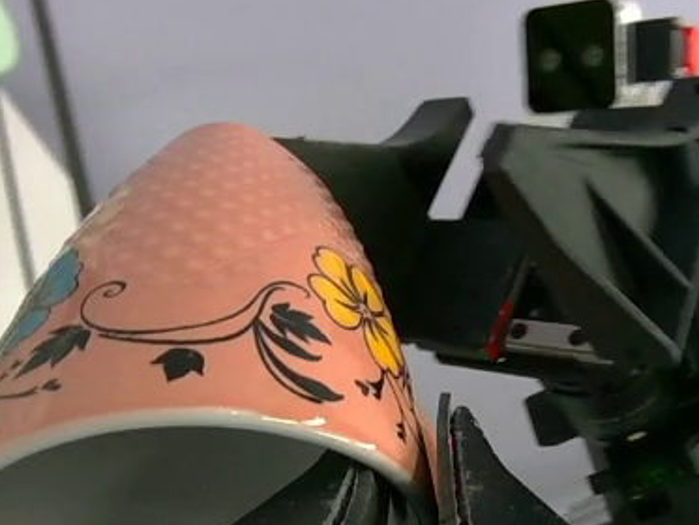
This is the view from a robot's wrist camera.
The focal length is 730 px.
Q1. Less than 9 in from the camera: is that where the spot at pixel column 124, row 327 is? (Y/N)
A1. Y.

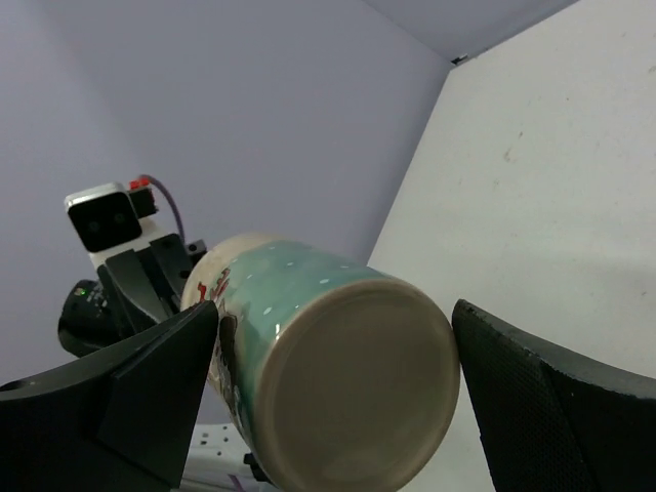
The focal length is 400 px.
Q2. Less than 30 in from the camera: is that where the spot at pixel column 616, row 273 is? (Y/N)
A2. Y.

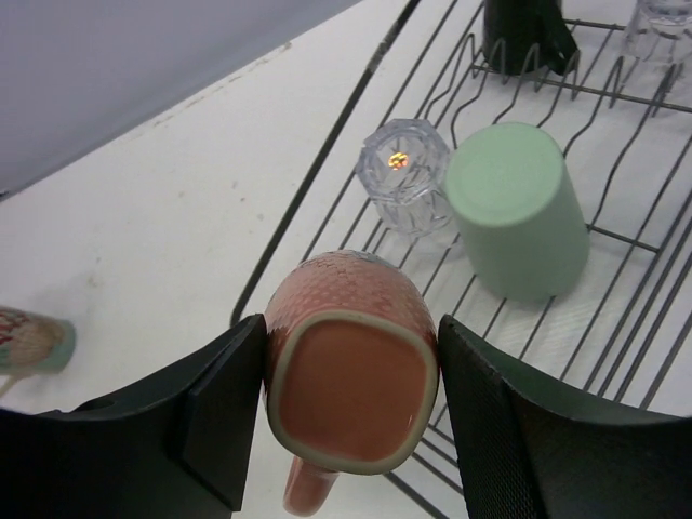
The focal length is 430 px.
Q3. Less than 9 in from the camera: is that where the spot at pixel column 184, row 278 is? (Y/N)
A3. N.

